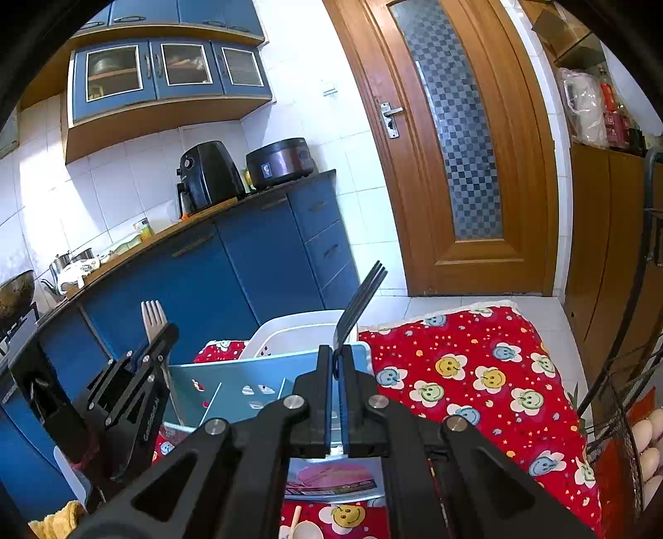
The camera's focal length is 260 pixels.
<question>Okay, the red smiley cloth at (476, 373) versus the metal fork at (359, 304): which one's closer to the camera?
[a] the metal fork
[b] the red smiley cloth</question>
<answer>a</answer>
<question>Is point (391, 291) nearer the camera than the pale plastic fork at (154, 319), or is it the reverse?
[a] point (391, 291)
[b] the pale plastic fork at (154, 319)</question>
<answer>b</answer>
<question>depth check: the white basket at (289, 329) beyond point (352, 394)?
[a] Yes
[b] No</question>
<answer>a</answer>
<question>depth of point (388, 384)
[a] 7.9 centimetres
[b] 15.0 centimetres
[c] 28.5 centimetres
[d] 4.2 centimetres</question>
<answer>c</answer>
